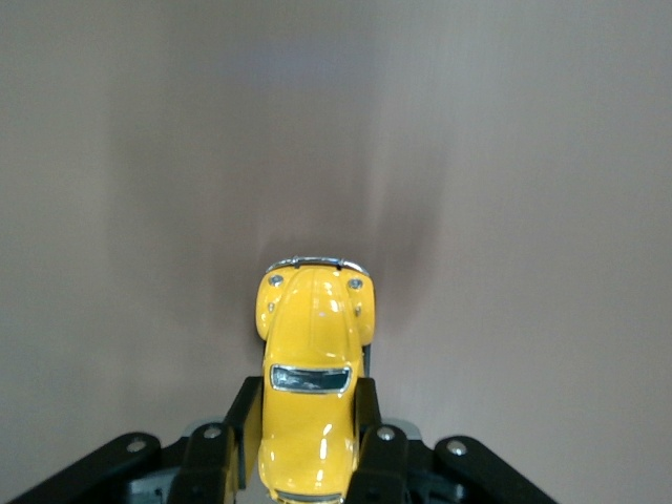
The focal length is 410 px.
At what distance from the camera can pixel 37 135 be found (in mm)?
166

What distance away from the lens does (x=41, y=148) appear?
167 millimetres

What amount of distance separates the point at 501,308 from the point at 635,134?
0.289ft

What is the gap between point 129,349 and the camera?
7.05 inches

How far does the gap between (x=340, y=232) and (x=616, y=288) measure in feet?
0.40

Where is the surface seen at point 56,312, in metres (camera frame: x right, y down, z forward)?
(-0.124, 0.026, 0.177)

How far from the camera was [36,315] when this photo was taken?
177 millimetres

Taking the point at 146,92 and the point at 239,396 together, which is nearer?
the point at 239,396

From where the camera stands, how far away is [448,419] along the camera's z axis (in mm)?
182

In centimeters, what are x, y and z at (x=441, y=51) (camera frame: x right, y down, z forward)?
(4.0, -7.9, 15.9)

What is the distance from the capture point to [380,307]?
0.17 metres

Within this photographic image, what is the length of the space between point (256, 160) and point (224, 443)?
106 mm

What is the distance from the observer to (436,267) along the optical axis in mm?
172

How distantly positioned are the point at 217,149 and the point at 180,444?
0.11 meters

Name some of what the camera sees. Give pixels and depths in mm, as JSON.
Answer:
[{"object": "car", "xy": [314, 369], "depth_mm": 142}]

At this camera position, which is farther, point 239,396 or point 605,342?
point 605,342

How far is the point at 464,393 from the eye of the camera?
0.591 feet
